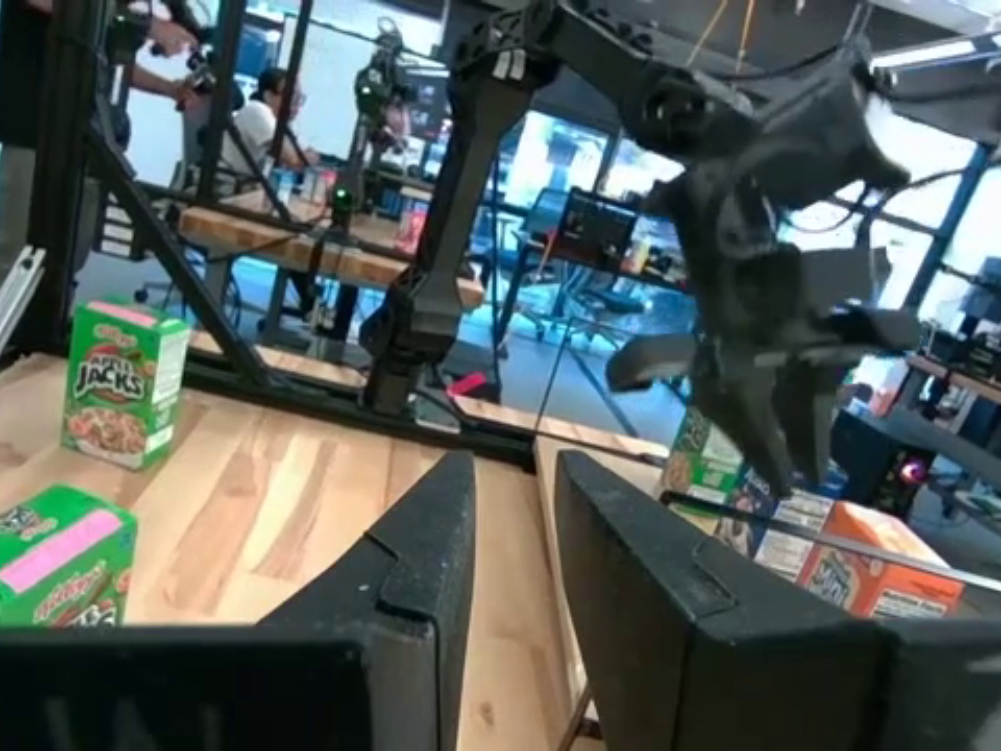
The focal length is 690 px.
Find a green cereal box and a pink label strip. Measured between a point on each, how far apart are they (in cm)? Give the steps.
Green cereal box: pixel (32, 570), depth: about 24.1 cm
Pink label strip: pixel (78, 539), depth: about 26.4 cm
Difference across the image: about 0.6 cm
Depth difference = 26.4 - 24.1 = 2.3 cm
Straight-line distance = sqrt(difference across the image^2 + depth difference^2) = sqrt(0.6^2 + 2.3^2) = 2.4 cm
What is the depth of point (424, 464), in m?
0.70
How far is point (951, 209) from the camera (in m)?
4.36
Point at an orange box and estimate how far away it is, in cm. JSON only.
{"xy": [874, 587], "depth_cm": 37.0}
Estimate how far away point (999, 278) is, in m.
3.58
